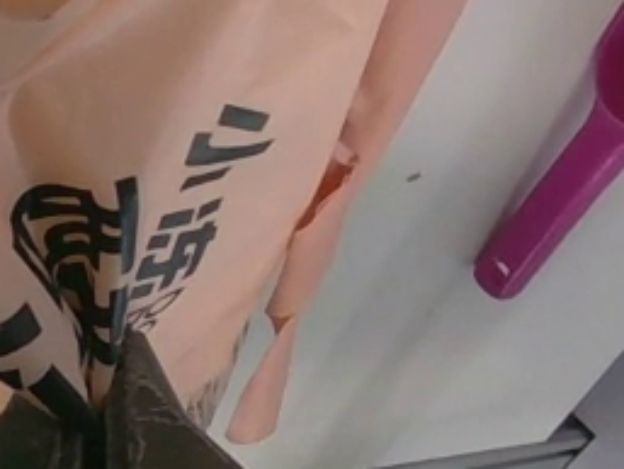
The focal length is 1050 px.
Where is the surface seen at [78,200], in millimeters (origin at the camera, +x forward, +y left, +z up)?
(110, 25, 4)

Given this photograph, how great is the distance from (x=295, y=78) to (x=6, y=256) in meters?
0.04

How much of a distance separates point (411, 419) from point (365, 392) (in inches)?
2.86

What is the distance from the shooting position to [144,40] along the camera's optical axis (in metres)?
0.11

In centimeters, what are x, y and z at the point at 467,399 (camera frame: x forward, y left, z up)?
(66.2, -8.9, -10.0)

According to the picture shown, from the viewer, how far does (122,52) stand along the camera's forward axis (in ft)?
0.35

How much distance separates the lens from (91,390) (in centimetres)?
11.2

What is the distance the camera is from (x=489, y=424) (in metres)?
0.71

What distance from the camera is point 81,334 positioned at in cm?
11.0

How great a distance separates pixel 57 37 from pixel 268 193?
4.0 cm

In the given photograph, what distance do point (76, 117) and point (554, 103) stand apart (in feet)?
1.33

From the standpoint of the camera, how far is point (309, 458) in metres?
0.58

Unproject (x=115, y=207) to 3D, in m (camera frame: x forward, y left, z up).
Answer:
(0.111, 0.022, 0.003)

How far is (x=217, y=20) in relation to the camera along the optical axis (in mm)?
111

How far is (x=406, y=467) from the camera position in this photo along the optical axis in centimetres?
67.3

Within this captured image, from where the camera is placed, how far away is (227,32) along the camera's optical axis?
0.11 meters
